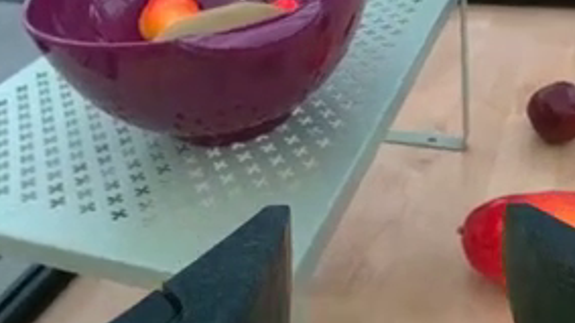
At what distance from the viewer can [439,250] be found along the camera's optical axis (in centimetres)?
42.9

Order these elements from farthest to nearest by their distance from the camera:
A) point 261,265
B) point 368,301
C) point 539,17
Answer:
point 539,17 > point 368,301 > point 261,265

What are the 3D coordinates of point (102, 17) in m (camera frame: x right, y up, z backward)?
(-0.085, 0.067, -0.306)

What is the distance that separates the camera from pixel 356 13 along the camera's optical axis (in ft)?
0.857

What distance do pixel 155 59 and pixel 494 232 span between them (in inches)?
9.04

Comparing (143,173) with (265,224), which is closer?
(265,224)

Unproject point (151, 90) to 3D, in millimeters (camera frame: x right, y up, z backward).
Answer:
(-49, 26, -240)

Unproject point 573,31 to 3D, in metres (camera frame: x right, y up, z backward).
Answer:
(0.293, 0.133, -0.646)

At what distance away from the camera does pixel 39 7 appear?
27.9 centimetres

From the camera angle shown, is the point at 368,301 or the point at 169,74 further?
the point at 368,301

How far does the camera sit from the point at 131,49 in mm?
229

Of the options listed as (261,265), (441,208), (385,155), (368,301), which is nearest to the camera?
(261,265)

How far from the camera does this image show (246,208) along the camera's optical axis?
0.835 feet

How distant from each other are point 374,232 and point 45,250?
9.80 inches

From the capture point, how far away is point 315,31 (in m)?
0.238

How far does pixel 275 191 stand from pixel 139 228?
0.174 ft

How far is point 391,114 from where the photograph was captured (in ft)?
0.997

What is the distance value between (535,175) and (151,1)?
30.8cm

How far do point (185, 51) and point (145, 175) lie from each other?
7.8 cm

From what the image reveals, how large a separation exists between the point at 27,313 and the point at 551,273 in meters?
0.410

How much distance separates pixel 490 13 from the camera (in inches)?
27.97

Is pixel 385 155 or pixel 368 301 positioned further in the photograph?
pixel 385 155

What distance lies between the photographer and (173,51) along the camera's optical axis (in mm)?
225
